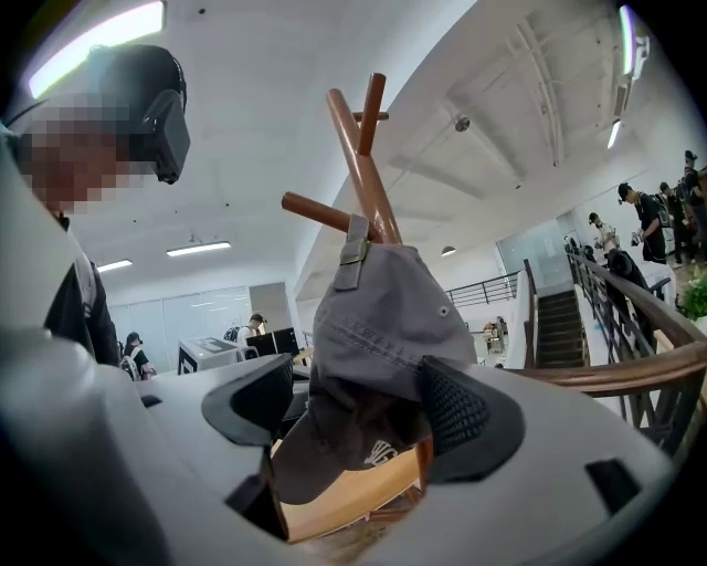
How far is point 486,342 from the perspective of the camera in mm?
5648

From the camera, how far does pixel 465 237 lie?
5327 millimetres

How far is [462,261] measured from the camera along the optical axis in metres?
5.674

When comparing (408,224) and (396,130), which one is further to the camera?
(408,224)

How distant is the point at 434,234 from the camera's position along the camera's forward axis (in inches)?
239.53

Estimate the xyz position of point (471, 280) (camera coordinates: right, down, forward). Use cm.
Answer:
(425.6, 3.7, 539.1)

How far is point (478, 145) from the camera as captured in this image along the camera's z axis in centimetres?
225.5

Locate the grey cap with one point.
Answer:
[382, 320]

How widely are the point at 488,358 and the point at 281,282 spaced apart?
820.5 cm

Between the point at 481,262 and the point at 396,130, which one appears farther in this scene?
the point at 481,262

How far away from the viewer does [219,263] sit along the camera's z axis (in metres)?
3.360

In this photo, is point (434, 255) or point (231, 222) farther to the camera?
point (434, 255)

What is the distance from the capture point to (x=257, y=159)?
201.9cm

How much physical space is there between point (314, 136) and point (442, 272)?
21.290 ft

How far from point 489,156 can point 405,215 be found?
260.7cm

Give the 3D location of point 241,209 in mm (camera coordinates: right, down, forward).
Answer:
(-2272, -1400, 2836)

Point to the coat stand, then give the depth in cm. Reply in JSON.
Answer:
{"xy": [359, 166], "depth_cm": 17.2}

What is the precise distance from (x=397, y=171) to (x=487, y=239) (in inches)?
168.91

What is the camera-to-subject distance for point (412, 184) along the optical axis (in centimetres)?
331.0

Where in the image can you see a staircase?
(552, 315)
